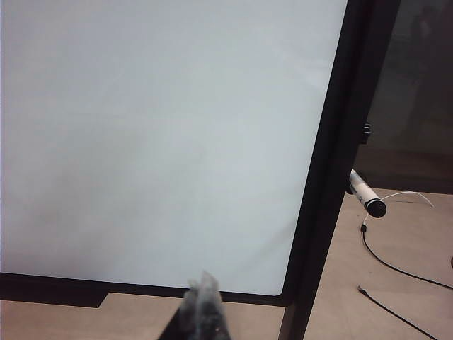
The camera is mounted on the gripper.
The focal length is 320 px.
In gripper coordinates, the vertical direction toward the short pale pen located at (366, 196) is down.
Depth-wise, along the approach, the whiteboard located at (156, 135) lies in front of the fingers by 214 mm.
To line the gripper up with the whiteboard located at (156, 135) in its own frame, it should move 66 mm left and 51 mm down.
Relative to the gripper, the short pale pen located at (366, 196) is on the right.
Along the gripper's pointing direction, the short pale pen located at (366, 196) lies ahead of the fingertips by 165 mm.
